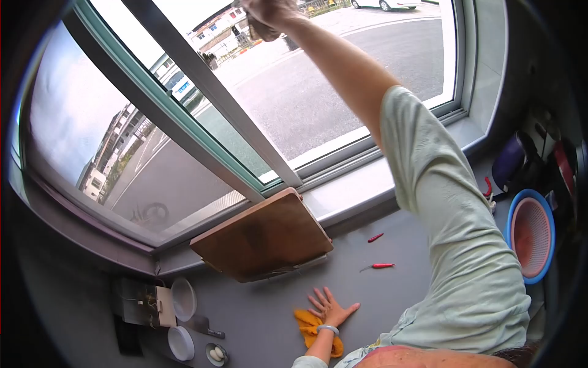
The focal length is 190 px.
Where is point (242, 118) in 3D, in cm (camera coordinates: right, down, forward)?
(-13.1, -15.9, 40.1)

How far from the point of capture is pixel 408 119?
0.157 meters

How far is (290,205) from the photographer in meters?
0.463

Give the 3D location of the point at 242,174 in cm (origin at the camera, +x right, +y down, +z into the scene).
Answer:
(-17.4, -4.1, 55.8)

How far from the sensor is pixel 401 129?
0.165 meters

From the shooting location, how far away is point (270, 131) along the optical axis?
2.534 m

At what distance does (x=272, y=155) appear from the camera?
51.4cm

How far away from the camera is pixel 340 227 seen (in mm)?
704

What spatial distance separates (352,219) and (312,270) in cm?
23.2

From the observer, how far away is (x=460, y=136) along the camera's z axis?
1.847 ft

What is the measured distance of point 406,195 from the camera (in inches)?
7.68

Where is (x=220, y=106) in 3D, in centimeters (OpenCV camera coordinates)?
(-17.3, -17.9, 36.5)

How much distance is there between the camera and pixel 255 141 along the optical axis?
465mm
